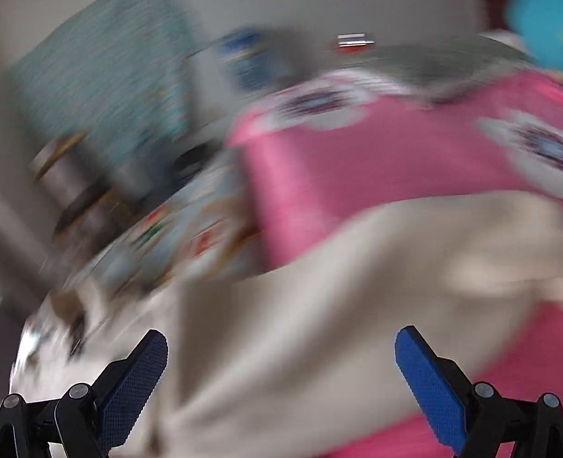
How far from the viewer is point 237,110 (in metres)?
1.72

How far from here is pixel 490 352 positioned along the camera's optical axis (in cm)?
11.9

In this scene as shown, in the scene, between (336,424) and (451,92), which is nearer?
(336,424)

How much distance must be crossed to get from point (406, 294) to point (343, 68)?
1.856ft

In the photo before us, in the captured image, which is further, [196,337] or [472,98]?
[472,98]

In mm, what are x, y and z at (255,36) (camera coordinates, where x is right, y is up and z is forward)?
(-141, 1079, 1302)

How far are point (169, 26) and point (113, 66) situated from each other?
418mm

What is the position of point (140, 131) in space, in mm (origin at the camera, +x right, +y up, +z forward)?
(-910, 653, 1606)

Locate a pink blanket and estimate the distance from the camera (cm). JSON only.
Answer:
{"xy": [397, 157], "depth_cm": 28.5}

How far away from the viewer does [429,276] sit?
0.17 metres

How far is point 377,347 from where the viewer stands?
15.7cm

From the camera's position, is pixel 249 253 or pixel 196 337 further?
pixel 249 253

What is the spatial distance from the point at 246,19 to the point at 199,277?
1.74 metres

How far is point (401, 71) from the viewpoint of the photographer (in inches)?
16.03

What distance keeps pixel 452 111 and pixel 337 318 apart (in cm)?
35.7

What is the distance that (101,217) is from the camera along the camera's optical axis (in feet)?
5.26

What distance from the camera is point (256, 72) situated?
1.45 m

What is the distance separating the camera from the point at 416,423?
11.5 cm
